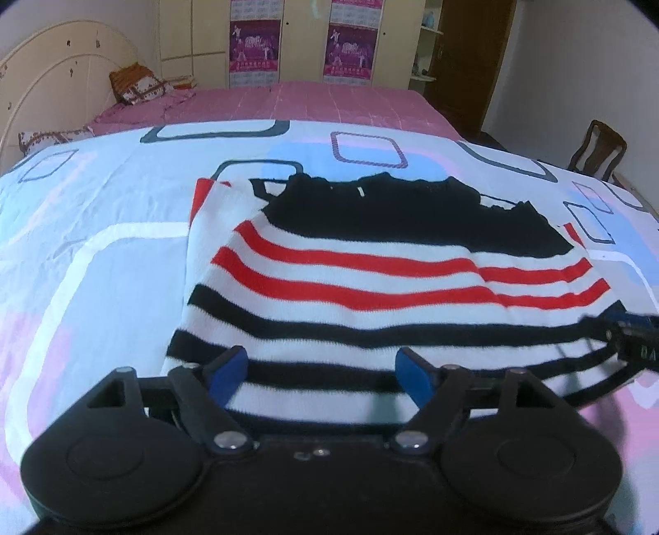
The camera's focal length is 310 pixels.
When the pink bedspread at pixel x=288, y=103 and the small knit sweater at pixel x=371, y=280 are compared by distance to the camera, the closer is the small knit sweater.
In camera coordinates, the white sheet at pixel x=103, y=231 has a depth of 25.6 cm.
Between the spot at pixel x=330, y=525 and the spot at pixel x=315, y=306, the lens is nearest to the spot at pixel x=330, y=525.
